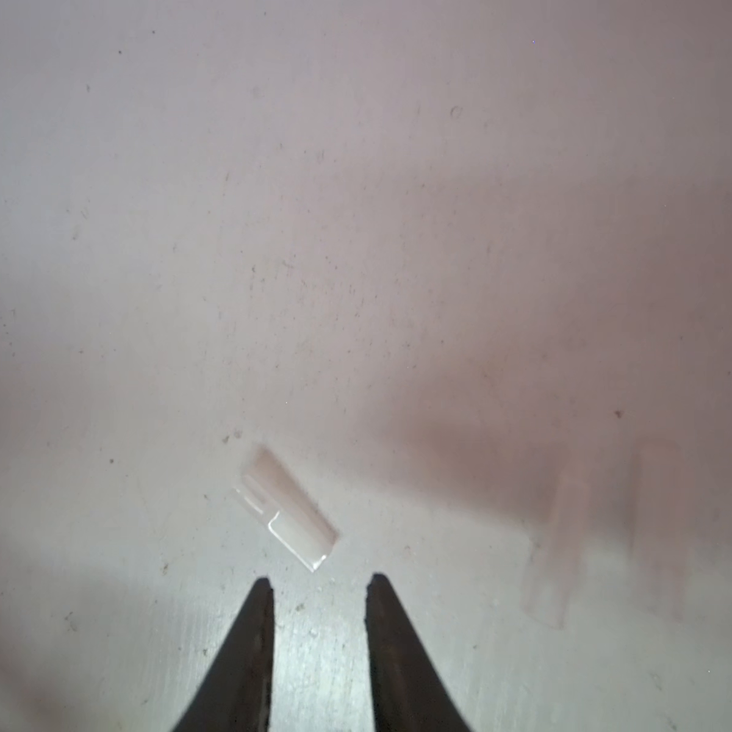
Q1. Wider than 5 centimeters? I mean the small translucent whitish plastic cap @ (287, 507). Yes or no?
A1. no

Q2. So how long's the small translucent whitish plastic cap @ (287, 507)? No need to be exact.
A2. 5 centimeters

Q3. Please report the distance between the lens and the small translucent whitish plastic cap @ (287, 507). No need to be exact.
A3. 15 centimeters

